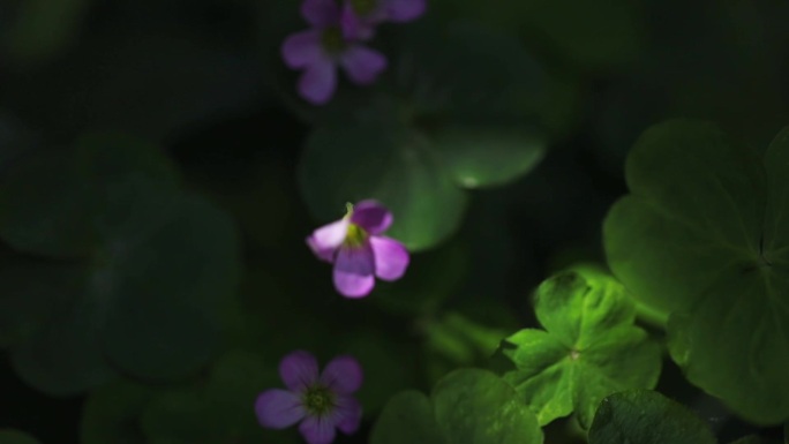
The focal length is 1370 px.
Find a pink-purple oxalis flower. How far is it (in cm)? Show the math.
Pixel: (360, 249)
Opposite edges: (340, 219), (383, 279)
Apparent size = √((383 - 340)² + (279 - 219)²) = 74 px
Actual size ≈ 1.1 cm
Depth = focal length · actual size / apparent size = 1370 · 1.1 / 74 = 20.4 cm
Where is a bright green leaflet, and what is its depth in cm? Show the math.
Pixel: (578, 348)
Opposite edges: (518, 392), (633, 306)
Apparent size = √((633 - 518)² + (392 - 306)²) = 144 px
Actual size ≈ 2.1 cm
Depth = focal length · actual size / apparent size = 1370 · 2.1 / 144 = 20.0 cm
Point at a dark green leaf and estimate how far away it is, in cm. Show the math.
Pixel: (382, 180)
Opposite edges: (306, 149), (461, 212)
Apparent size = √((461 - 306)² + (212 - 149)²) = 167 px
Actual size ≈ 2.9 cm
Depth = focal length · actual size / apparent size = 1370 · 2.9 / 167 = 23.8 cm
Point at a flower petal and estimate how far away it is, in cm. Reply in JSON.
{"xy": [354, 271], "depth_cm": 20.8}
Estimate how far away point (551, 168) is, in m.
0.277
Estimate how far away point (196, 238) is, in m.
0.236
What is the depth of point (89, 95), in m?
0.274
